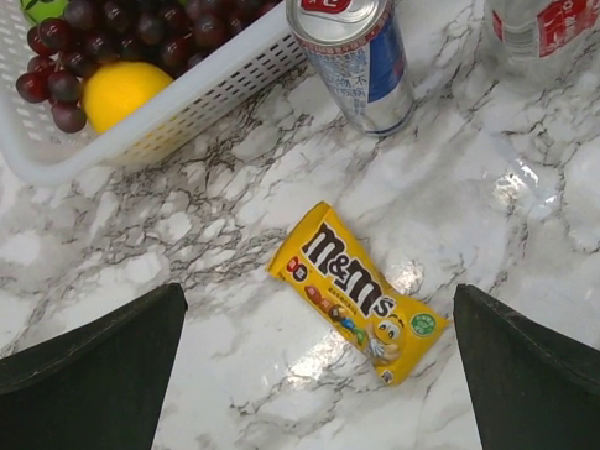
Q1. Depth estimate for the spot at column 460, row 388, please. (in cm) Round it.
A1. 31

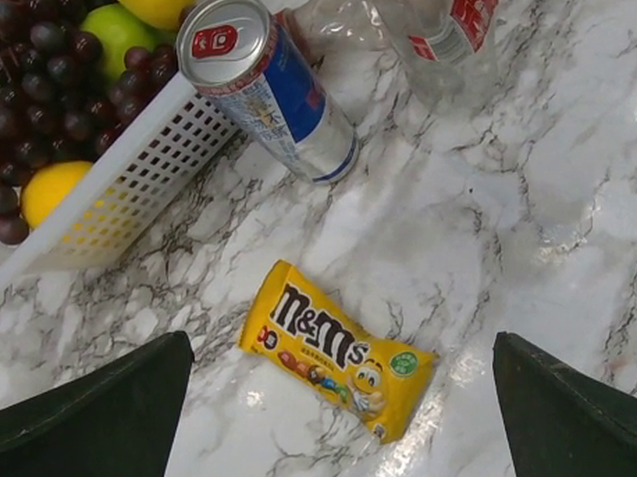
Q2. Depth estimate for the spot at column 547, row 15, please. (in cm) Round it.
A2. 35

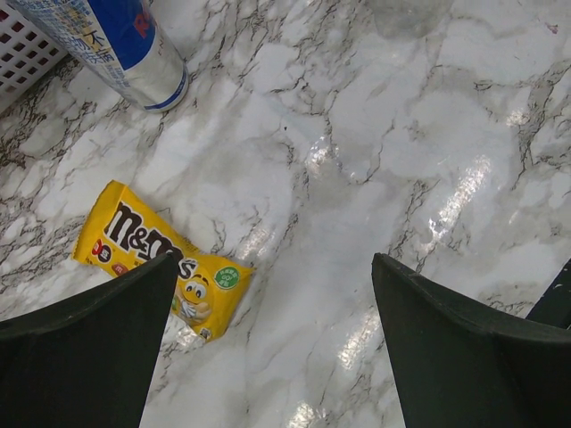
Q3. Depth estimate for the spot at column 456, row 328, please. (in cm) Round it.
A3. 8

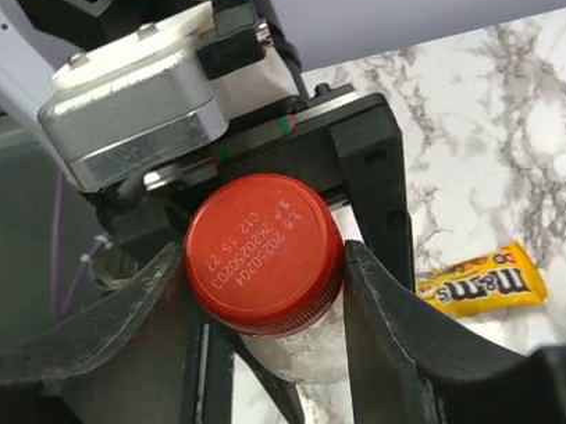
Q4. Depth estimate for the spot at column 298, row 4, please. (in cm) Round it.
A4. 71

